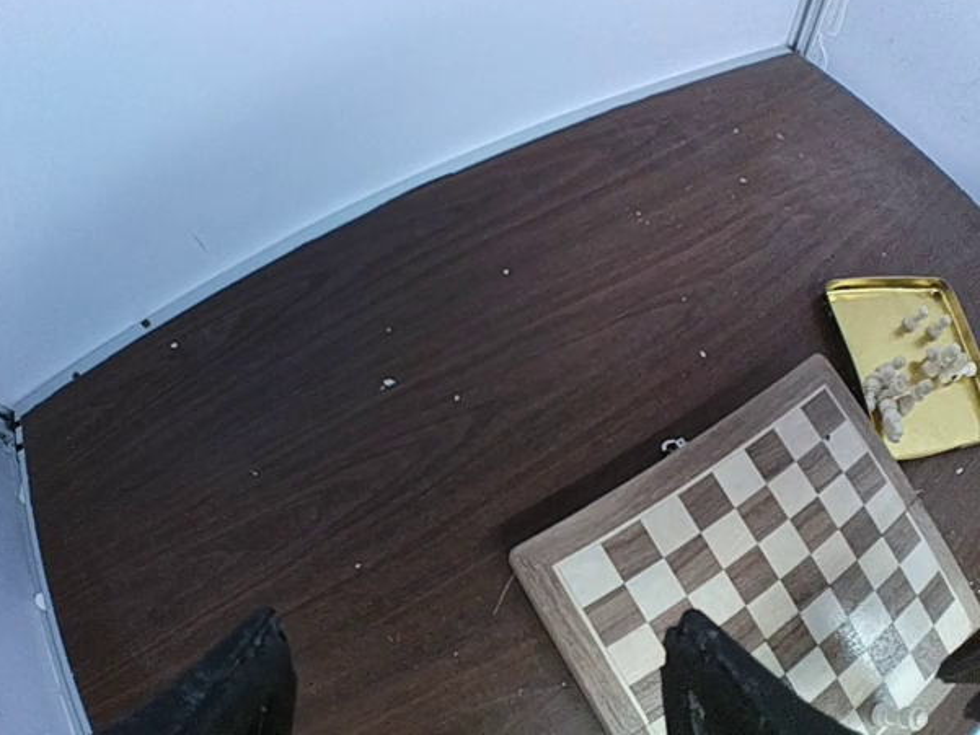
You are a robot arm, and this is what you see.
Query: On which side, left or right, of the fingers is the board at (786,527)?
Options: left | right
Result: right
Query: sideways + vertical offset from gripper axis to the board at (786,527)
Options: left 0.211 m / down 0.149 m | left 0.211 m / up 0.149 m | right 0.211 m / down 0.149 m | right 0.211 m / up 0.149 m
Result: right 0.211 m / down 0.149 m
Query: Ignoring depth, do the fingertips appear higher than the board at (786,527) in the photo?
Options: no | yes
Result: no
